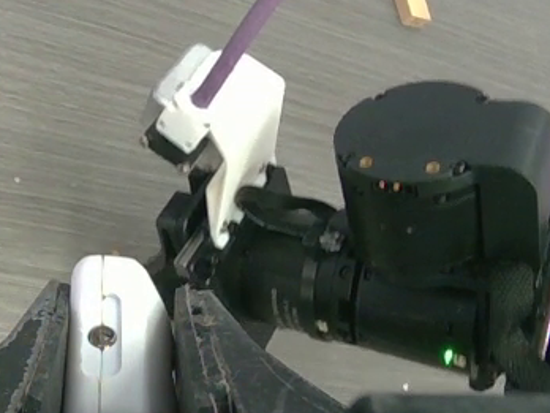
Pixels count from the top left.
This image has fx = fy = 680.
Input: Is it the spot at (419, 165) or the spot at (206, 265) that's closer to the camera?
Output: the spot at (419, 165)
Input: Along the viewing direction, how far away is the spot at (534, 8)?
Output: ~0.816 m
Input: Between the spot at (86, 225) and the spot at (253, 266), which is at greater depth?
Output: the spot at (86, 225)
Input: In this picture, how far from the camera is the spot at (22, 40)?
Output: ~0.442 m
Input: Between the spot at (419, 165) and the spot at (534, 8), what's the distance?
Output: ~0.658 m
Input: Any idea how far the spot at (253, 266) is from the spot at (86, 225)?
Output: ~0.148 m
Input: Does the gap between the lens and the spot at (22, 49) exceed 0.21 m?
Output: yes
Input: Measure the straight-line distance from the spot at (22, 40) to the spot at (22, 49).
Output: ~0.008 m
